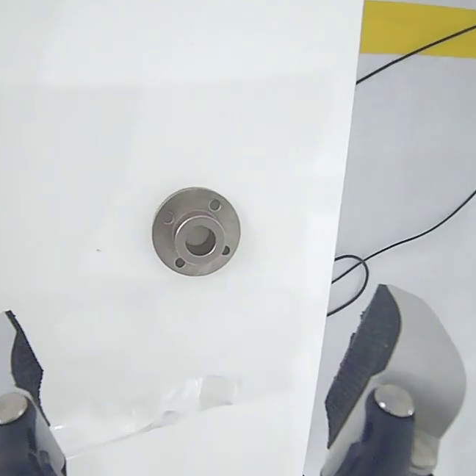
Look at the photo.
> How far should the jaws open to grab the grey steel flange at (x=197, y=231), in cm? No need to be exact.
5 centimetres.
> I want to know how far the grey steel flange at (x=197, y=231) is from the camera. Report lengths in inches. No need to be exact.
8 inches.
